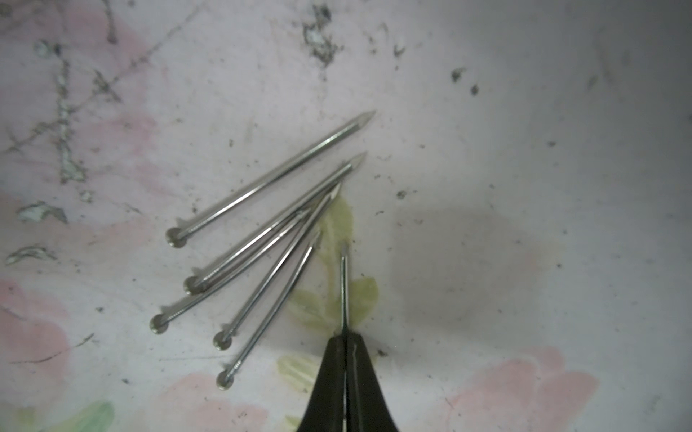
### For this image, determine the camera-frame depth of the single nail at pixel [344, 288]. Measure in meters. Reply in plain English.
The distance between the lens and the single nail at pixel [344, 288] is 0.089 m.

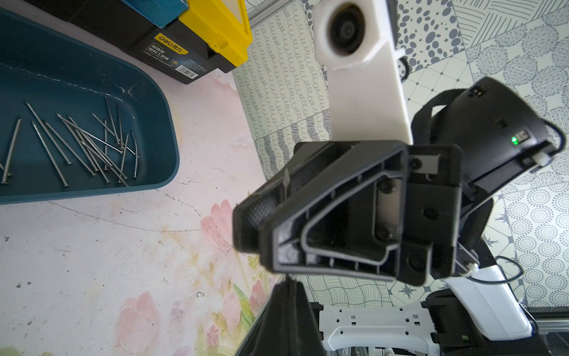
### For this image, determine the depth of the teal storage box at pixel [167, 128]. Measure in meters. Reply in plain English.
The distance between the lens and the teal storage box at pixel [167, 128] is 0.326 m.

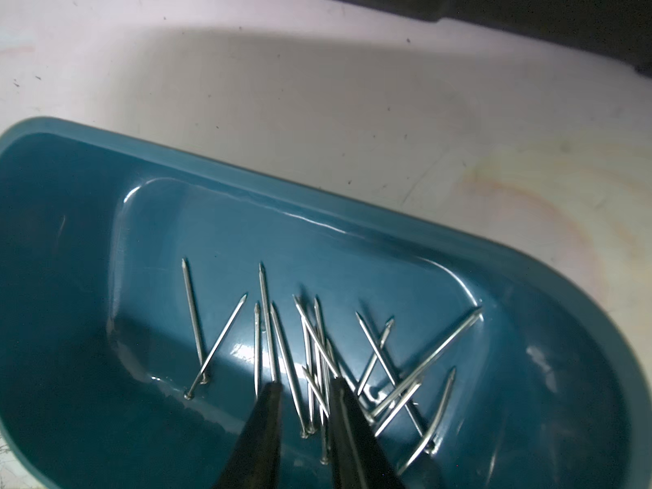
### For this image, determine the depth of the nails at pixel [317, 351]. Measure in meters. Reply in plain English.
The distance between the lens and the nails at pixel [317, 351] is 0.151 m.

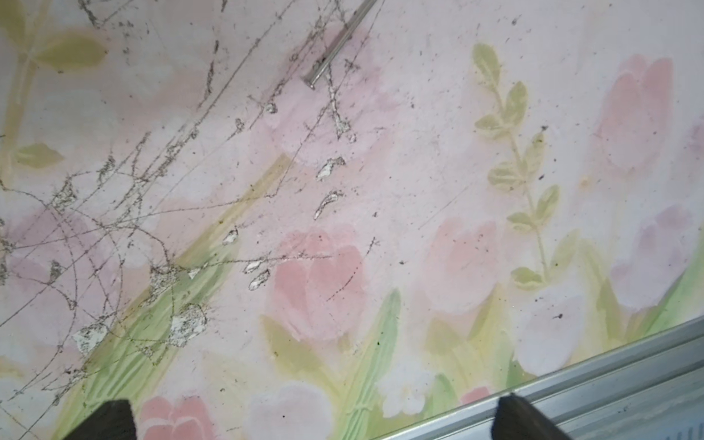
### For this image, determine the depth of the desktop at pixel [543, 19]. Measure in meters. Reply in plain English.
The distance between the lens and the desktop at pixel [543, 19] is 0.221 m.

